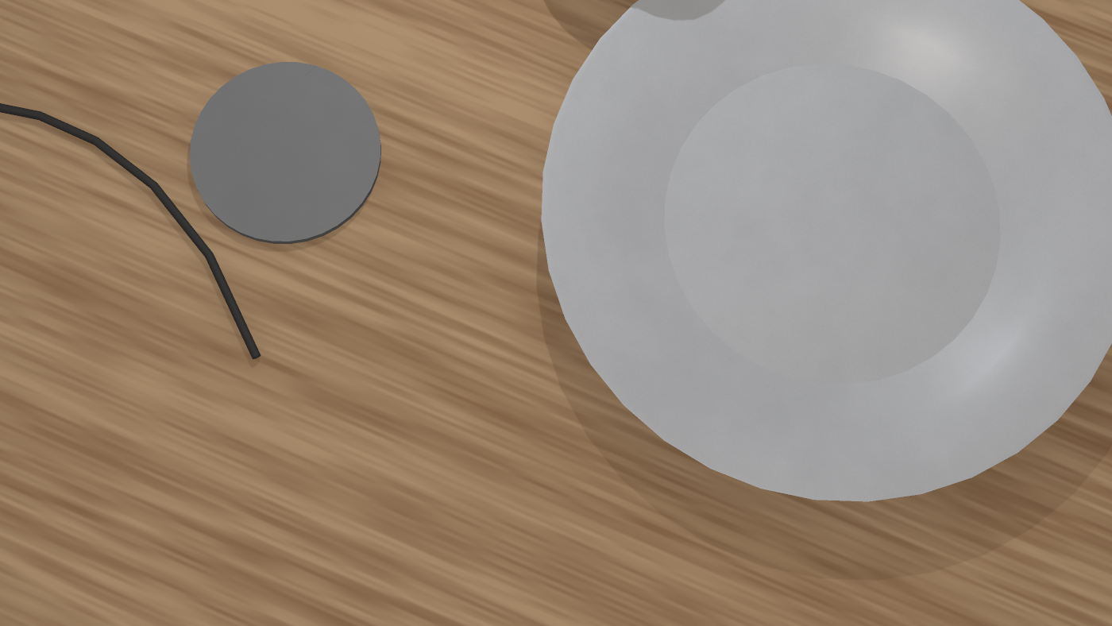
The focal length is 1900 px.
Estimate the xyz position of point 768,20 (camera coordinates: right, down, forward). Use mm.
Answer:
(99, -137, 890)

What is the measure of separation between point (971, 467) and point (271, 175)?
0.341m

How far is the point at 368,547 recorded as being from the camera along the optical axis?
835 mm

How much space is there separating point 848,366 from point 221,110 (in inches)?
12.26

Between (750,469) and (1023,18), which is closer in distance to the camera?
(750,469)

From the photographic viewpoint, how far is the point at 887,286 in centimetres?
86.5

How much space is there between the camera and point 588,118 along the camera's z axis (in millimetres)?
867

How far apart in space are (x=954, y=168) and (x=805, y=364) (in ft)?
0.388

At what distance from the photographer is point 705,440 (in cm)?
82.7

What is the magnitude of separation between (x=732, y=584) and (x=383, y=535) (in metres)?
0.155

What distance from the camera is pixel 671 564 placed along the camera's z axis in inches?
32.84

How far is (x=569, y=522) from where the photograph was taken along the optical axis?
839 mm

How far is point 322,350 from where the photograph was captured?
858 mm

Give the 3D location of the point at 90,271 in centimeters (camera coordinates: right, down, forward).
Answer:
(-21.2, -1.9, 86.6)

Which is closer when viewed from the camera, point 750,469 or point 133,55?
point 750,469

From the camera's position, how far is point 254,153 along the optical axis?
878mm

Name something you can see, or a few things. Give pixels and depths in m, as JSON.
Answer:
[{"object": "coaster", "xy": [285, 152], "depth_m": 0.878}]
